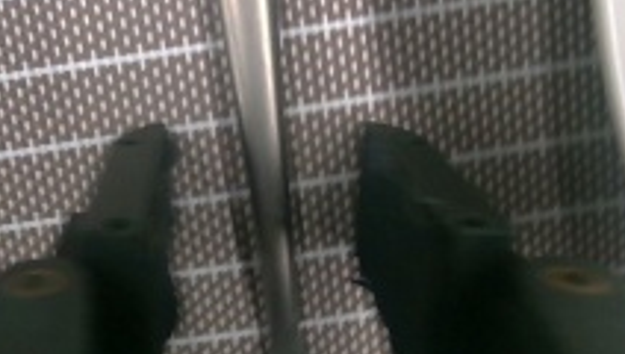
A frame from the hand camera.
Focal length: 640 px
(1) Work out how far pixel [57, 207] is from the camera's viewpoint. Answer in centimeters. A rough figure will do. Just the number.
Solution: 10
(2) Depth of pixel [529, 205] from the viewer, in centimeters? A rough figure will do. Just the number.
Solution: 12
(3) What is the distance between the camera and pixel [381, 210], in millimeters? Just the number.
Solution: 86
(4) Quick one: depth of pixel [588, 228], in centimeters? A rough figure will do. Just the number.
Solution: 12
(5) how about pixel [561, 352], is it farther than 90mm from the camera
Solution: No
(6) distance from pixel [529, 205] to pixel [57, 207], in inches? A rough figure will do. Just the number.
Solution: 3
